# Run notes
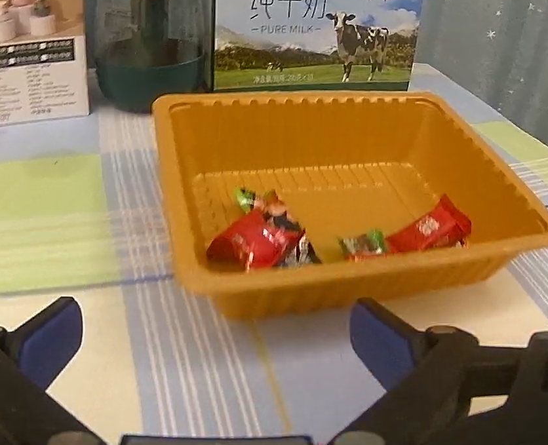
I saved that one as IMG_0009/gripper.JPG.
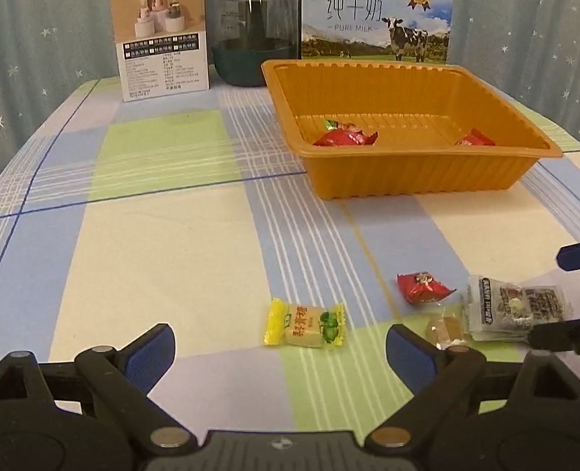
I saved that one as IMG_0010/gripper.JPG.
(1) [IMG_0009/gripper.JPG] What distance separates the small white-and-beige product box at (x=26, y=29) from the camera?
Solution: Looks like 423 millimeters.
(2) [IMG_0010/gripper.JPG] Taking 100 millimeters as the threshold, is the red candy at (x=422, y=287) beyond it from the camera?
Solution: Yes.
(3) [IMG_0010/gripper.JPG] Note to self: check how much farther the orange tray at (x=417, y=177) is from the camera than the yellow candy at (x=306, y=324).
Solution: Depth difference is 96 millimeters.
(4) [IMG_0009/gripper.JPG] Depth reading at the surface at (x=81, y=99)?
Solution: It's roughly 493 millimeters from the lens.
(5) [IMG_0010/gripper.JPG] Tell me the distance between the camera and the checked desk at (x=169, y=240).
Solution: Around 278 millimeters.
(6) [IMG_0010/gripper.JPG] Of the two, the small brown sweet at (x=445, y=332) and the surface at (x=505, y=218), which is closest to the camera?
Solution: The small brown sweet at (x=445, y=332) is closer to the camera.
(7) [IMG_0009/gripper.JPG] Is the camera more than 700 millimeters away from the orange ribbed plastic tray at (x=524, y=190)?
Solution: No.
